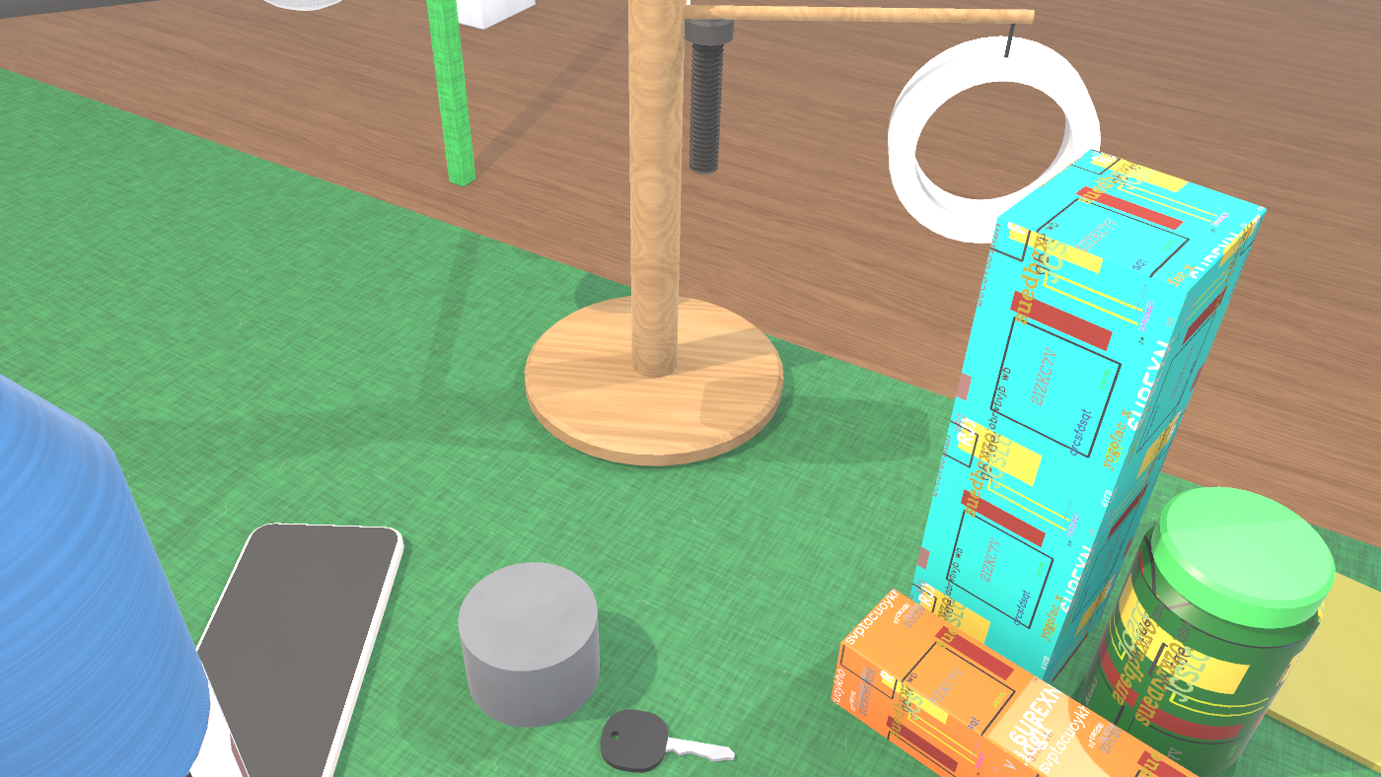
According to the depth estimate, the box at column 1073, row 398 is 381 mm from the camera.
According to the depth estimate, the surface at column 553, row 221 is 2074 mm from the camera.
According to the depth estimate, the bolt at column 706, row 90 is 681 mm from the camera.
